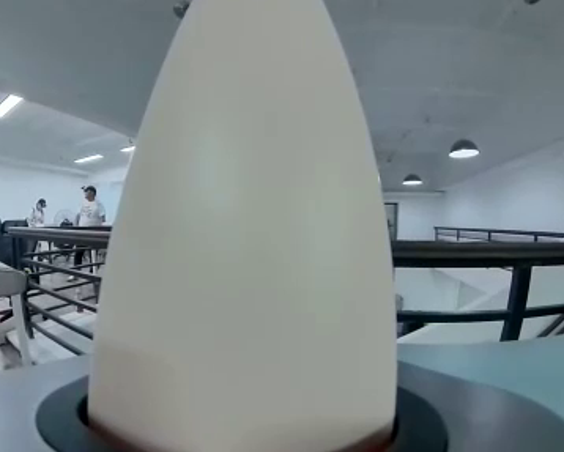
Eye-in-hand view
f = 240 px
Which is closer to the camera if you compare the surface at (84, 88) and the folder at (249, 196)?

The folder at (249, 196).

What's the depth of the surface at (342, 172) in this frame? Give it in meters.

Approx. 0.068 m.

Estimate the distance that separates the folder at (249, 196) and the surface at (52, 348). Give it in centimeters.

Approx. 204.7 cm.

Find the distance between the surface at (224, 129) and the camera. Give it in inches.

Approx. 2.6 in.

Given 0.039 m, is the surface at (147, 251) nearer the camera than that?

No.

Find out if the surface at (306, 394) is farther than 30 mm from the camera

Yes.

